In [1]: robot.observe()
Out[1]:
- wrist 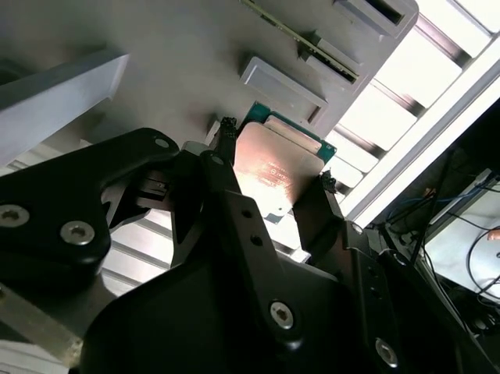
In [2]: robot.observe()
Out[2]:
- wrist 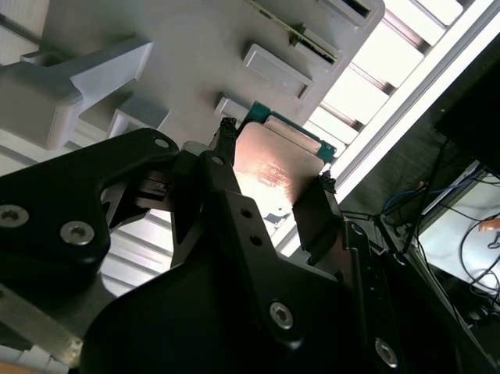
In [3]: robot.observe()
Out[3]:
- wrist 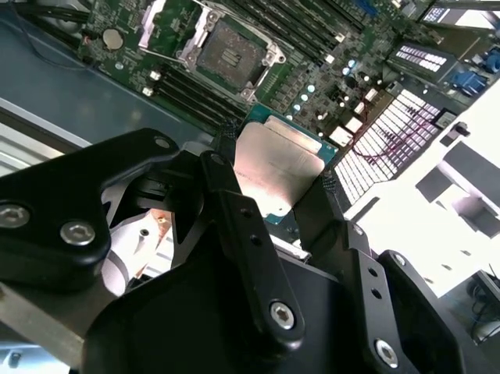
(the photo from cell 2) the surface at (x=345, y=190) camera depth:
320 mm.
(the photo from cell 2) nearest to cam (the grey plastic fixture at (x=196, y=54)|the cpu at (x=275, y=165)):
The cpu.
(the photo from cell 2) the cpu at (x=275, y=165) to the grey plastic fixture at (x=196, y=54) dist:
148 mm.
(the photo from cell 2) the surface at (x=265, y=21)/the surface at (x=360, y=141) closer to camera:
The surface at (x=265, y=21).
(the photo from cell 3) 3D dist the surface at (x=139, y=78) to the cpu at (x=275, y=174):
266 mm.
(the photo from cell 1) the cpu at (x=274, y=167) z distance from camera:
144 mm.
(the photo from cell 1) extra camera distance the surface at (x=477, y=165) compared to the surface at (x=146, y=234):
868 mm.
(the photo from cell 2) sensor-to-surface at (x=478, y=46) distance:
247 mm.
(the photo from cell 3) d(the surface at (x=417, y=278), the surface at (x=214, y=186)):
74 mm.
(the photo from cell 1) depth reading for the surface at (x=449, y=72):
206 mm.
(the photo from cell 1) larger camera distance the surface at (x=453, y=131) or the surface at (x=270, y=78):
The surface at (x=453, y=131).
